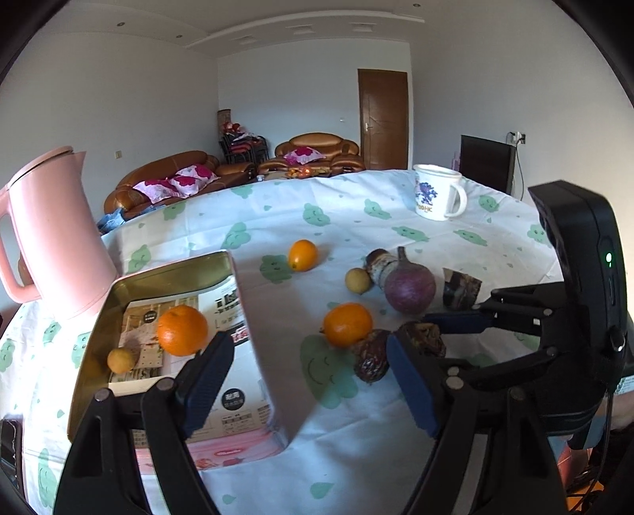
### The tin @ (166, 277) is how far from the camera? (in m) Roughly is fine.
0.24 meters

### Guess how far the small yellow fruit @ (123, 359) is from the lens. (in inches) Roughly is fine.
6 inches

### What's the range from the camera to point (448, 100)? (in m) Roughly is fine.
2.03 meters

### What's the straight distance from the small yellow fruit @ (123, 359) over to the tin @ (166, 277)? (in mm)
109 millimeters

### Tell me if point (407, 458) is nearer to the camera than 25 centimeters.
Yes

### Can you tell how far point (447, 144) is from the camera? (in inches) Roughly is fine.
94 inches

